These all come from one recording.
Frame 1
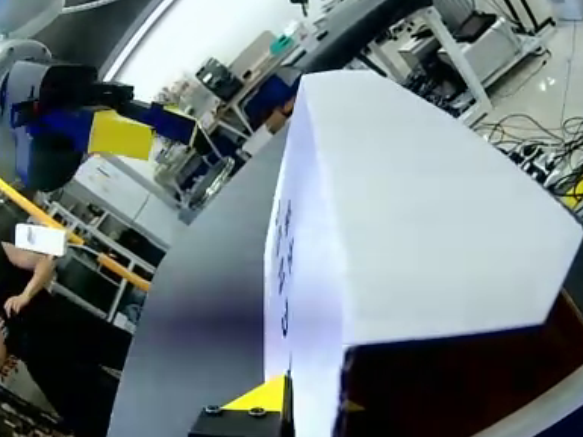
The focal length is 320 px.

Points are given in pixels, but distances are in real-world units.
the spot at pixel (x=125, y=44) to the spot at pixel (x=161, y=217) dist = 2.76 meters
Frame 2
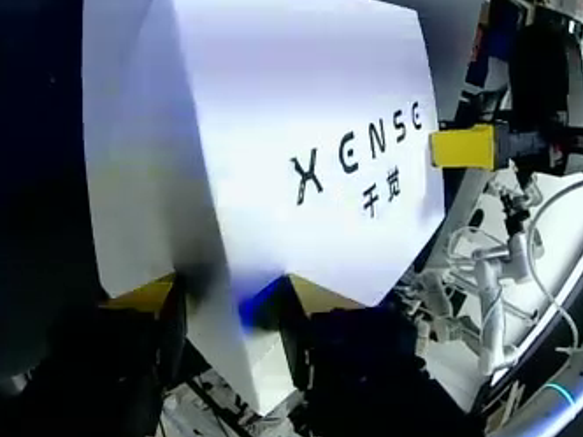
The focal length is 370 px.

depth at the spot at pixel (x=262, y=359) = 0.11 meters
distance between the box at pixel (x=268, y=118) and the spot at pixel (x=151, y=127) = 0.03 meters
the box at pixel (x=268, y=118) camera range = 0.10 meters
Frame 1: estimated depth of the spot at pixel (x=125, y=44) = 3.83 meters
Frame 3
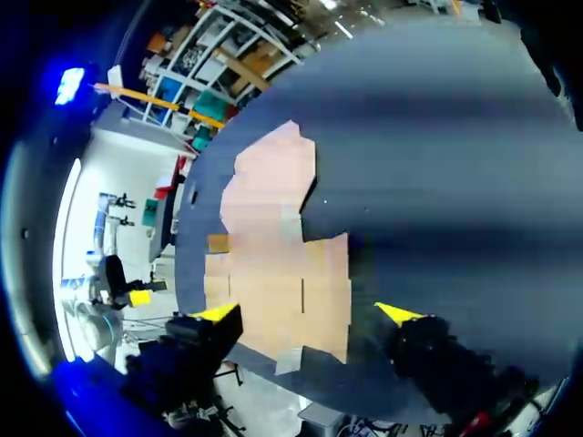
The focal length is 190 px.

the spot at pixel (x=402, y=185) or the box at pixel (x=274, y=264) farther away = the box at pixel (x=274, y=264)
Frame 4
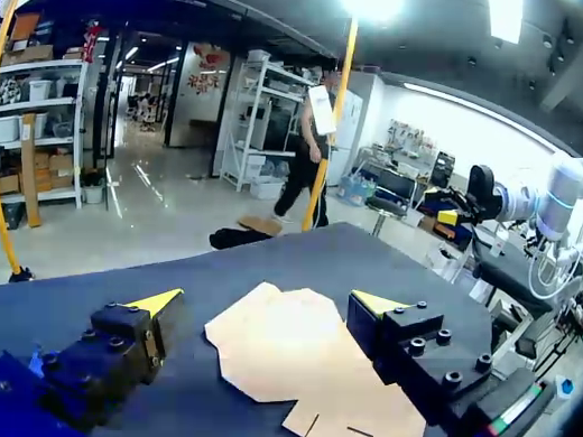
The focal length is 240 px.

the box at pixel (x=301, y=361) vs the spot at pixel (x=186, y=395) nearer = the spot at pixel (x=186, y=395)
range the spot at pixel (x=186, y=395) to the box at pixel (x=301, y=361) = 0.17 meters
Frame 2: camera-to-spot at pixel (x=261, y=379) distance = 0.11 meters
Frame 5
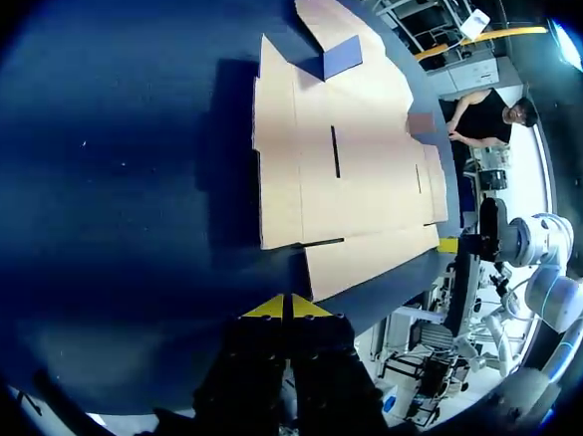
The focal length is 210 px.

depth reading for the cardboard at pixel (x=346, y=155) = 0.16 meters
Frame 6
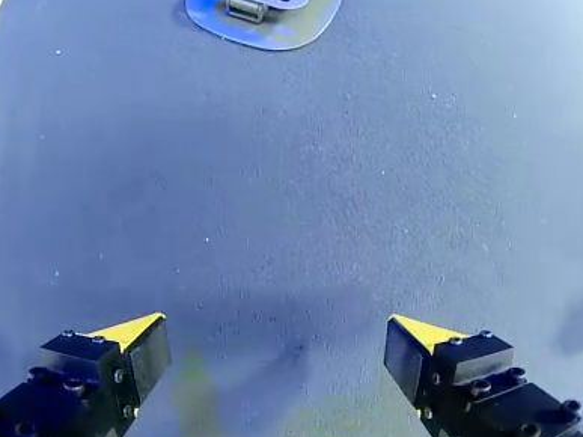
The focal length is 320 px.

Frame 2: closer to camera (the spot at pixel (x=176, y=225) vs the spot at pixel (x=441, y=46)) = the spot at pixel (x=176, y=225)
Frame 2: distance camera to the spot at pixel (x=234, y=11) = 0.08 meters
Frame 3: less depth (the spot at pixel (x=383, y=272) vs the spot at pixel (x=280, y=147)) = the spot at pixel (x=383, y=272)
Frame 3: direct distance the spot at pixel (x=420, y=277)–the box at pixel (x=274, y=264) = 0.20 meters
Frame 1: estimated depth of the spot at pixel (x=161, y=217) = 4.32 meters
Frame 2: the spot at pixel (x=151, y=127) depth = 0.09 meters
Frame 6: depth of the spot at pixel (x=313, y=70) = 0.14 meters
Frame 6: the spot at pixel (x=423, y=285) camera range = 0.14 meters
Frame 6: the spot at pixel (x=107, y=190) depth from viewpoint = 0.13 meters
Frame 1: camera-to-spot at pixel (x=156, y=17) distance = 3.74 meters
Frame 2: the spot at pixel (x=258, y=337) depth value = 0.11 meters
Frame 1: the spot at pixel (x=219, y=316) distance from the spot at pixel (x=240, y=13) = 4.76 meters
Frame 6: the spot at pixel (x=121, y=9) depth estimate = 0.14 meters
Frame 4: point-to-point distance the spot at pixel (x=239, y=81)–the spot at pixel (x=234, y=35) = 0.77 meters
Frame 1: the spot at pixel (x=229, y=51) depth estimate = 4.18 meters
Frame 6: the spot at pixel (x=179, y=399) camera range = 0.13 meters
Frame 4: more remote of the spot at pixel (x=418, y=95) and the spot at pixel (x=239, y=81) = the spot at pixel (x=418, y=95)
